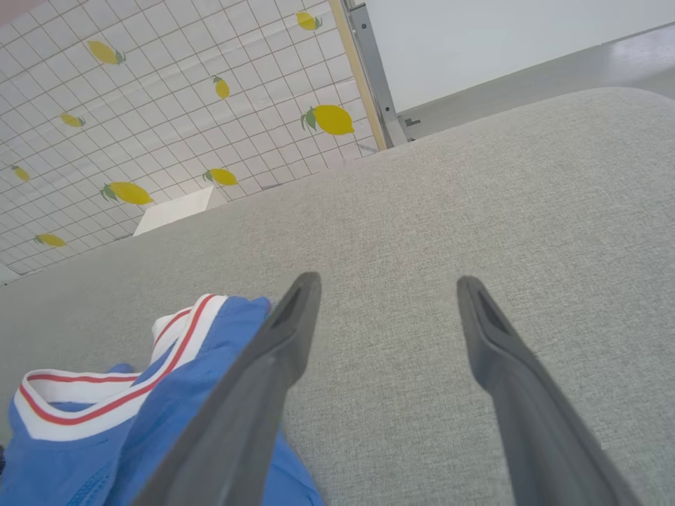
how far between the wood-framed panel located at (103, 105) and the spot at pixel (619, 102)
[centimetres] Just the number. Answer: 96.9
how far away is the spot at pixel (30, 386) from the spot at pixel (538, 193)
[centimetres] Just the number. Answer: 41.3
nearer the camera? the spot at pixel (101, 339) or the spot at pixel (262, 65) Answer: spot at pixel (101, 339)
